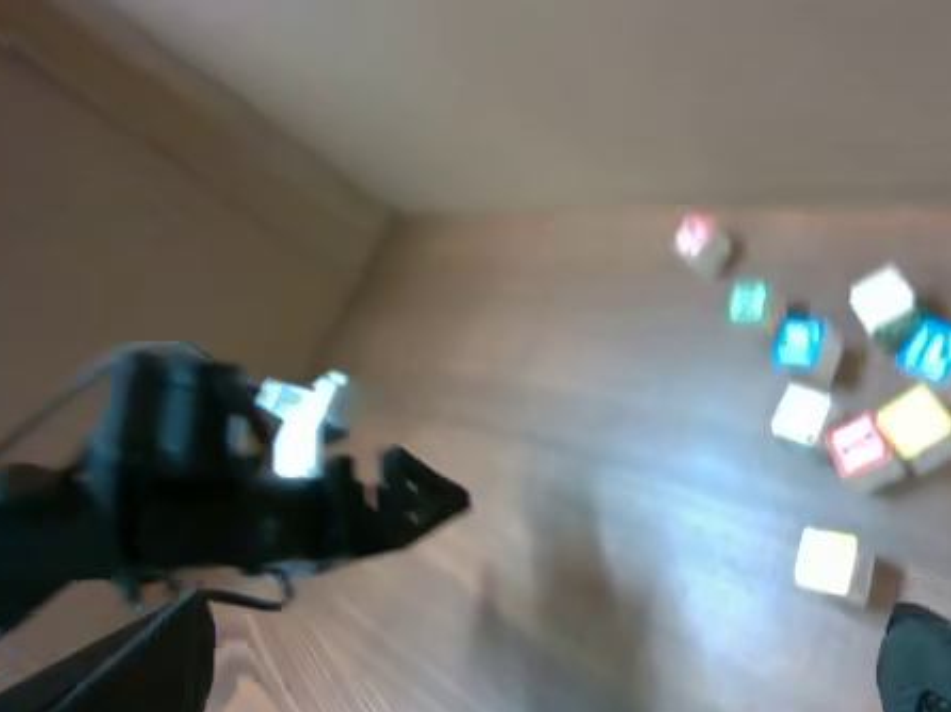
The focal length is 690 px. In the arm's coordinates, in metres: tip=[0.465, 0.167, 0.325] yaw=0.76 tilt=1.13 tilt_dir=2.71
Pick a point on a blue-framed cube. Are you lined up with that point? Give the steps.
Blue-framed cube: at (941, 359)
Going straight down, the gripper lands: below the image
Error right in the image ≈ 0.039 m
Error up in the image ≈ 0.198 m
Image right, in the arm's axes = (cos(yaw), sin(yaw)) = (cos(0.76), sin(0.76)) = (0.725, 0.689)
Image up, in the arm's axes = (-sin(yaw), cos(yaw)) = (-0.689, 0.725)
Move = error right × image right + error up × image up = 0.039 × (0.725, 0.689) + 0.198 × (-0.689, 0.725) = (-0.108, 0.170) m
Goal = tip + move = (0.465, 0.167) + (-0.108, 0.170) = (0.357, 0.337) m
Length of the move = √((-0.108)² + 0.170²) = 0.201 m
Lined up (within 0.02 m)? 0.201 ≥ 0.02, so no
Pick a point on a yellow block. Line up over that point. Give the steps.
Yellow block: at (917, 427)
Going straight down, the gripper lands: below the image
Error right in the image ≈ 0.017 m
Error up in the image ≈ 0.162 m
Image right, in the arm's axes = (cos(yaw), sin(yaw)) = (cos(0.76), sin(0.76)) = (0.725, 0.689)
Image up, in the arm's axes = (-sin(yaw), cos(yaw)) = (-0.689, 0.725)
Move = error right × image right + error up × image up = 0.017 × (0.725, 0.689) + 0.162 × (-0.689, 0.725) = (-0.099, 0.129) m
Goal = tip + move = (0.465, 0.167) + (-0.099, 0.129) = (0.366, 0.296) m
Length of the move = √((-0.099)² + 0.129²) = 0.163 m
Already lined up (within 0.02 m)? 0.163 ≥ 0.02, so no
